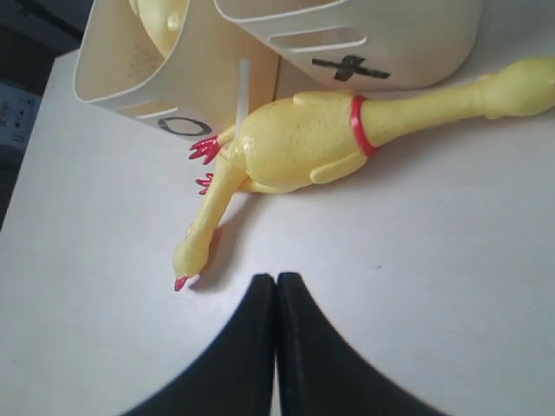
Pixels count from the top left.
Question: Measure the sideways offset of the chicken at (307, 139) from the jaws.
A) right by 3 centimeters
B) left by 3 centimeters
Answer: A)

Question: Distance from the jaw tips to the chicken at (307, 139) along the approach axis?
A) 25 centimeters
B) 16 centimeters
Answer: A)

